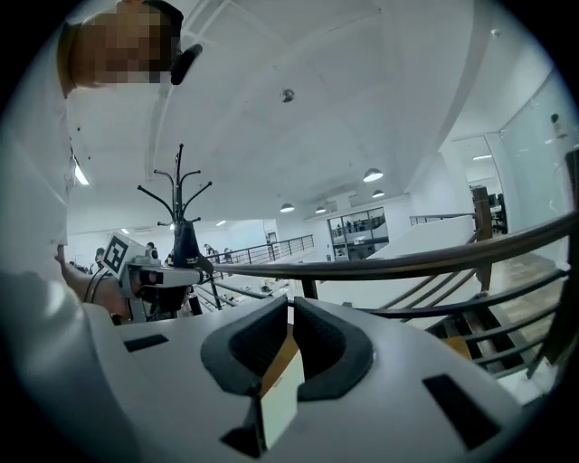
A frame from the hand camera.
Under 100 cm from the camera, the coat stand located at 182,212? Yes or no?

yes

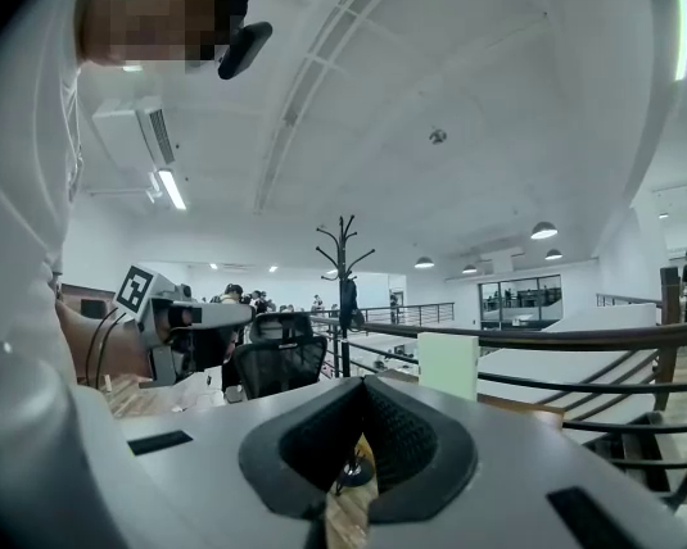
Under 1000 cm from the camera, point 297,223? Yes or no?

yes

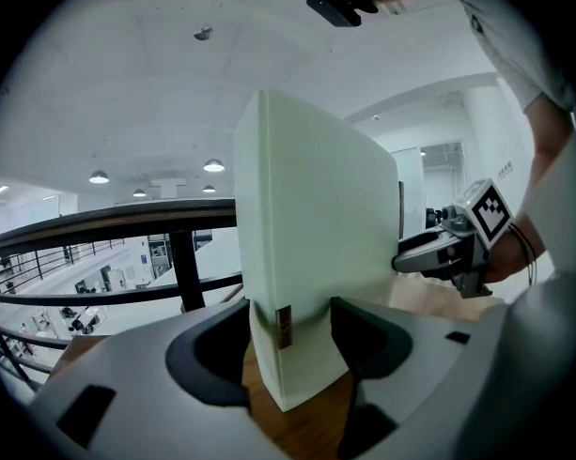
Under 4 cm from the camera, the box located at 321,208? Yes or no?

no

